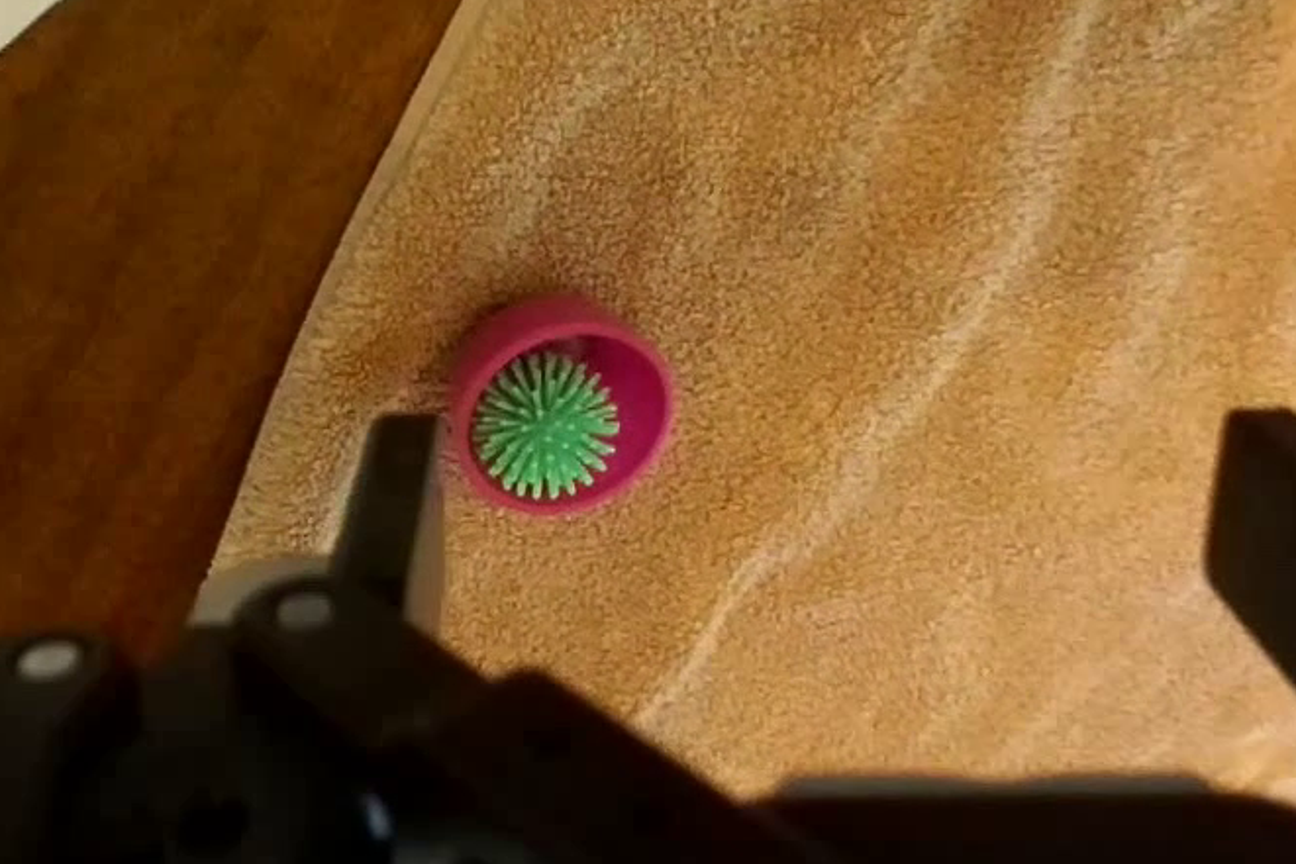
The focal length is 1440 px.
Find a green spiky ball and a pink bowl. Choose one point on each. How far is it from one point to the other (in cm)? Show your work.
Green spiky ball: at (542, 430), depth ≈ 37.0 cm
Pink bowl: at (559, 322), depth ≈ 36.3 cm
Difference in the image plane ≈ 2.8 cm
Depth difference = 37.0 − 36.3 = 0.7 cm
Total distance = √(difference in the image plane² + depth difference²) = √(2.8² + 0.7²) = 2.9 cm
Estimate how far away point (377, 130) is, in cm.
35.8
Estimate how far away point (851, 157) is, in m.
0.392
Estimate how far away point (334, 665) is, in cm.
10.8
